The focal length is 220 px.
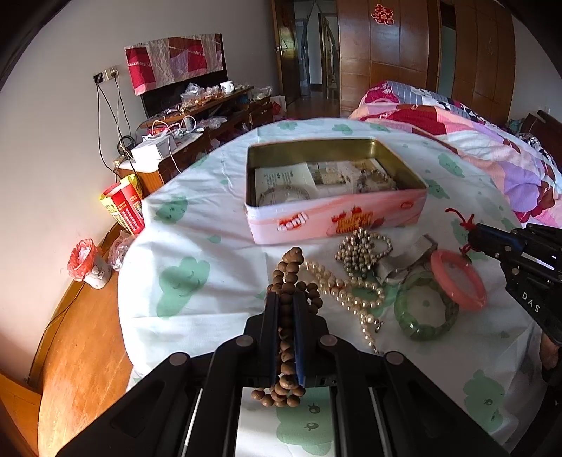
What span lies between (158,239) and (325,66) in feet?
16.462

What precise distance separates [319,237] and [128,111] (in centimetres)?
149.2

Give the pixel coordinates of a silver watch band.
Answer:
(407,260)

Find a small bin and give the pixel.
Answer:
(87, 260)

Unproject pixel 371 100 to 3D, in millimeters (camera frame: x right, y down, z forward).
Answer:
(574, -927, 1101)

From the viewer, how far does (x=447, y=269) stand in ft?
0.580

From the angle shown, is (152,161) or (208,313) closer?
(208,313)

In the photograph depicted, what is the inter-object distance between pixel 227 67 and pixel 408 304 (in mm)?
2316

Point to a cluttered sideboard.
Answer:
(197, 116)

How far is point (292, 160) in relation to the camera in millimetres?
317

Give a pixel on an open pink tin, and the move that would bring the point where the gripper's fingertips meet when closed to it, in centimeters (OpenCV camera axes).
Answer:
[334,218], offset (5.0, -5.8, 7.4)

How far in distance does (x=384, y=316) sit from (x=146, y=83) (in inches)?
59.15

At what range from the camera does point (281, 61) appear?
229.9 centimetres

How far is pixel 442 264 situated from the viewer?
15.6 centimetres

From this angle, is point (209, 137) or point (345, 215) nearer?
point (345, 215)

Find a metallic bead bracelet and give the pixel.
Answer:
[361, 249]

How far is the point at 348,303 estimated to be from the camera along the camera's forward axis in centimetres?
16.4

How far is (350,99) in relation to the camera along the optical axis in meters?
2.485

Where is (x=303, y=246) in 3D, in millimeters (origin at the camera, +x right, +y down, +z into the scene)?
(20, 5, 214)

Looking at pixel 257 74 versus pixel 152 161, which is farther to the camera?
pixel 257 74

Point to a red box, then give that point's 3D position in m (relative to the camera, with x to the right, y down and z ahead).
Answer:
(125,207), at (-0.902, -0.197, 0.985)

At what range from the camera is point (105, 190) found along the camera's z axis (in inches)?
39.29

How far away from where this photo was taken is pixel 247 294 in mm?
173
